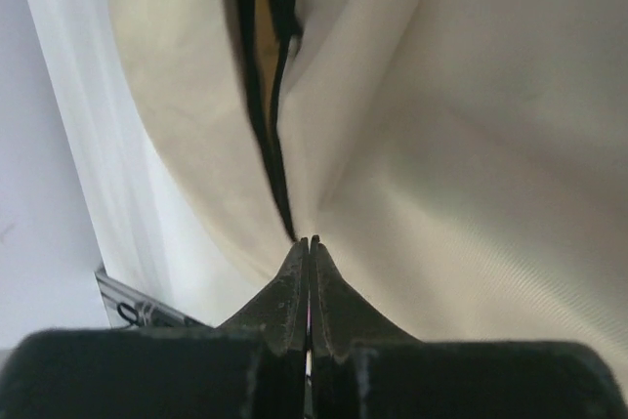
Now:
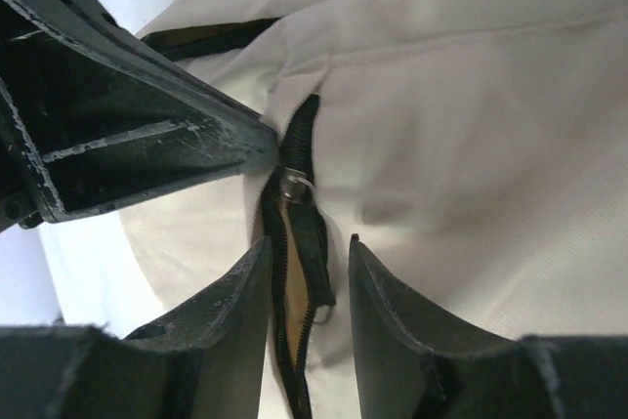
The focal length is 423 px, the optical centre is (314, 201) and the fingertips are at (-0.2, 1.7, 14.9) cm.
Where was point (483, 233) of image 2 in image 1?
out of view
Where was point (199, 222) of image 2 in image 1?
[191, 54]
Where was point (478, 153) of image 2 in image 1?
out of view
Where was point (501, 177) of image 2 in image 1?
out of view
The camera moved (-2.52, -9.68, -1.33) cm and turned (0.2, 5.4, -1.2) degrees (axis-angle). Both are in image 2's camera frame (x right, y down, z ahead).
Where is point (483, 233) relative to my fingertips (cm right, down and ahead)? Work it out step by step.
Same point in image 1: out of view, so can't triangulate
Depth ~ 14.3 cm
Right of the camera = (x - centre x) * depth / focal length = (483 - 314) * 14.3 / 423 = 5.7 cm
Down from the camera = (y - centre y) * depth / focal length = (233 - 201) * 14.3 / 423 = 1.1 cm
Offset = (right, down, depth) - fingertips = (5.7, 1.1, 14.3) - (-0.2, 1.7, 14.9) = (5.9, -0.6, -0.6) cm
Between the fingers? no
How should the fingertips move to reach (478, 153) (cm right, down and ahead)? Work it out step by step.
Same point in image 1: out of view, so can't triangulate
Depth ~ 14.1 cm
Right of the camera = (x - centre x) * depth / focal length = (478 - 314) * 14.1 / 423 = 5.5 cm
Down from the camera = (y - centre y) * depth / focal length = (153 - 201) * 14.1 / 423 = -1.6 cm
Offset = (right, down, depth) - fingertips = (5.5, -1.6, 14.1) - (-0.2, 1.7, 14.9) = (5.7, -3.3, -0.8) cm
Between the fingers? no
